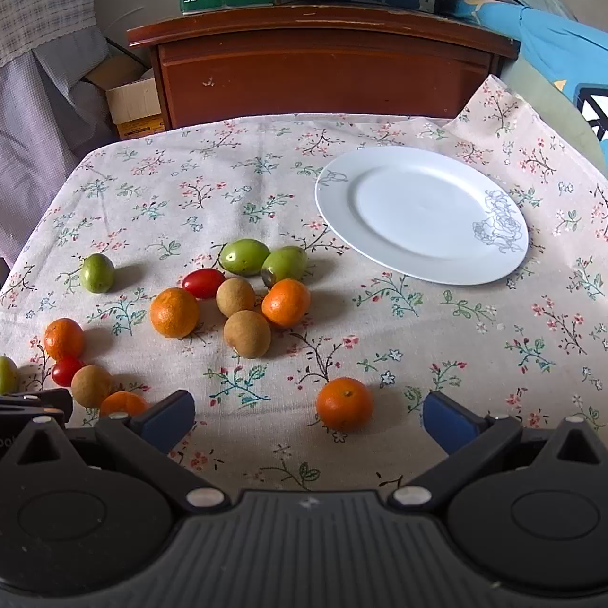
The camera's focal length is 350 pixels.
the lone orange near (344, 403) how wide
3.0 cm.
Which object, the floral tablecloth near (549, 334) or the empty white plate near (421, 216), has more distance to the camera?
The empty white plate.
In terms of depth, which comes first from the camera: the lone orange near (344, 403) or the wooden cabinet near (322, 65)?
The lone orange.
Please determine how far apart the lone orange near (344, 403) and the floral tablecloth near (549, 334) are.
17.8 cm.
